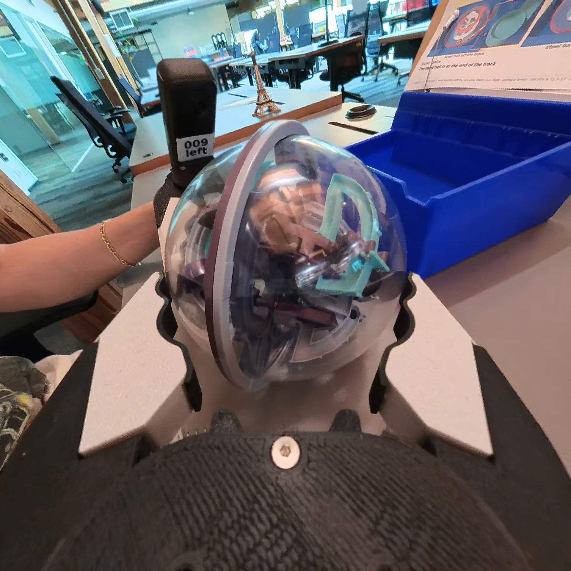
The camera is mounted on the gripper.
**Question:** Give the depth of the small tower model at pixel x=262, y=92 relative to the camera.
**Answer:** About 809 mm.

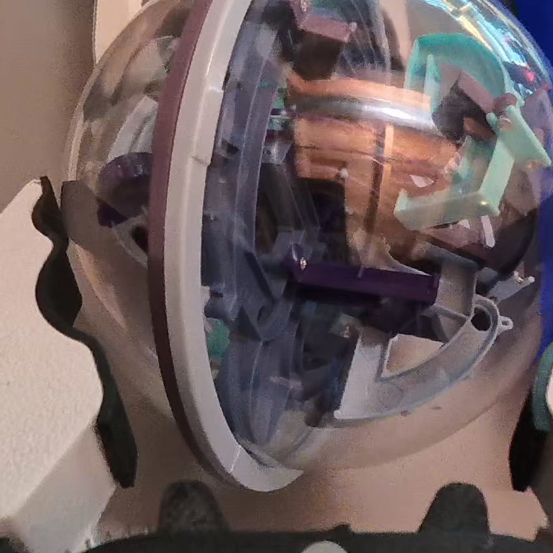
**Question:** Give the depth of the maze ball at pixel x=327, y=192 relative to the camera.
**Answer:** About 106 mm.

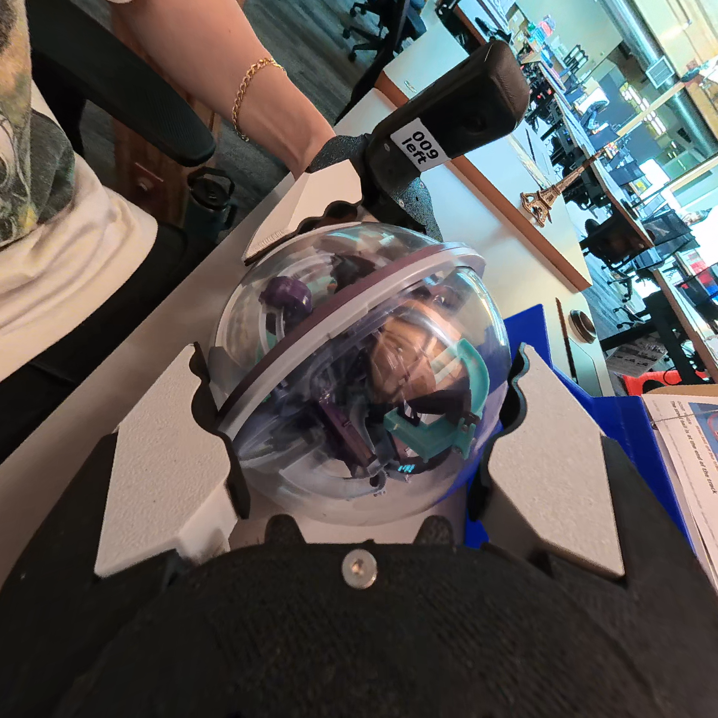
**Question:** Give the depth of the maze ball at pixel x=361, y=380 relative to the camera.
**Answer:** About 113 mm.

